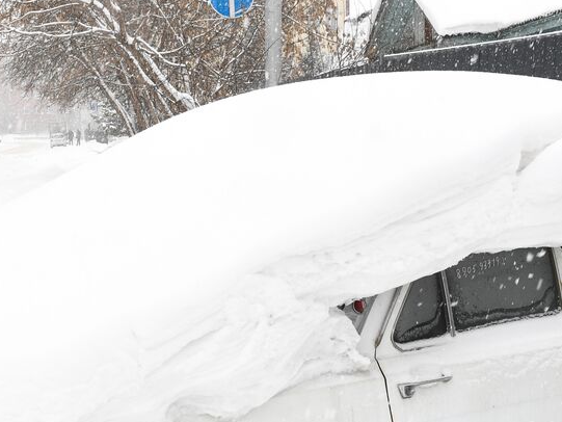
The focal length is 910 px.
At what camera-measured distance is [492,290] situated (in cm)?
319

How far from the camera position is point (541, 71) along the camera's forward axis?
9.50 m

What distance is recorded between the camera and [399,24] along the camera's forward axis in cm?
2911

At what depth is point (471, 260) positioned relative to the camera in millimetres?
3140

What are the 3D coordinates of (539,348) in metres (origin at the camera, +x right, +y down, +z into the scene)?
(0.88, 0.47, 3.13)

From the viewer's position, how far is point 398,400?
2858 millimetres

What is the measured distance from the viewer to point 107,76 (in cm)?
1886

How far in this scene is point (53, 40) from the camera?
49.8 feet

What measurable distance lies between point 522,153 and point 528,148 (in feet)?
0.11

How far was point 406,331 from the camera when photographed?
2.98 metres

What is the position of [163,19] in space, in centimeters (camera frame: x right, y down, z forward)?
(-166, -267, 1301)

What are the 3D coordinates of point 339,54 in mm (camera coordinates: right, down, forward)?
(1182, -3215, 19489)

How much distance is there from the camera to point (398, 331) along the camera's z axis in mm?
2966
